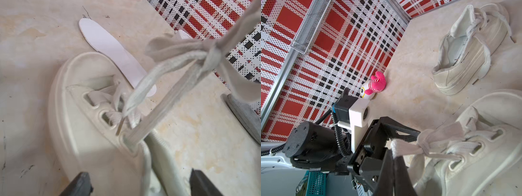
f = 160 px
* **hand lateral shift for the white insole seen at (106, 46):** Left 3.1 inches.
* **the white insole seen at (106, 46) depth (from camera):** 15.1 inches.
